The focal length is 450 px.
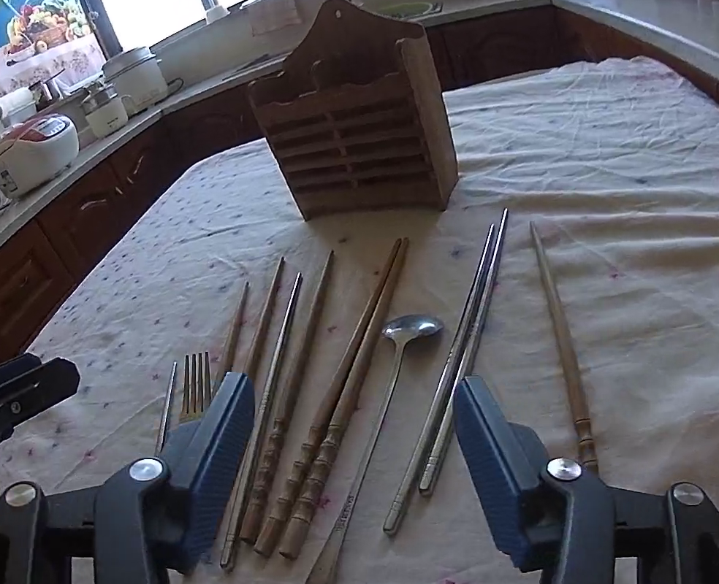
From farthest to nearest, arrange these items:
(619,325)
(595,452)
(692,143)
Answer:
(692,143), (619,325), (595,452)

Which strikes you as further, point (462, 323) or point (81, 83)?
point (81, 83)

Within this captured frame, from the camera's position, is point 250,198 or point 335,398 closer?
point 335,398

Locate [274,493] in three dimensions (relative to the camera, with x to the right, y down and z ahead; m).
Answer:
(-0.041, 0.098, 0.201)

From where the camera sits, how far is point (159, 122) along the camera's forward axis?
1503 mm

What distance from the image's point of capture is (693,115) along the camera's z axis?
0.347m

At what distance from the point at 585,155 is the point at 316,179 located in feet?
0.802

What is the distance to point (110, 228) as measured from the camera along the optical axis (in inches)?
49.83

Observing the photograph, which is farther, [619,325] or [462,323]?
[462,323]

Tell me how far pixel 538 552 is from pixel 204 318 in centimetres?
31.9

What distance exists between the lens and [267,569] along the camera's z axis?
6.65 inches

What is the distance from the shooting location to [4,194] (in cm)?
115.9

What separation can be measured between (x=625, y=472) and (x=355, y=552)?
0.380ft

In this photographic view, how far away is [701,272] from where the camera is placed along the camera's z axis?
0.209m

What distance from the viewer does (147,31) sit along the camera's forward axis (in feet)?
6.477

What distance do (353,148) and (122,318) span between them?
0.266 meters

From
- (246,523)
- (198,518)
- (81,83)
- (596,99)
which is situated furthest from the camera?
(81,83)

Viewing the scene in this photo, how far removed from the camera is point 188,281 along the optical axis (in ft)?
1.309

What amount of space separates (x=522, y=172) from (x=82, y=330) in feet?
1.469

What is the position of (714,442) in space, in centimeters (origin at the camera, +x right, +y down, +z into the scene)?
(14.9, 6.6, 13.8)

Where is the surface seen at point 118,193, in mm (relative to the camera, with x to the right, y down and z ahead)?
(-792, -314, 1301)

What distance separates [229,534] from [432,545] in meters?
0.096

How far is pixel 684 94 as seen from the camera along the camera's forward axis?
1.277 ft
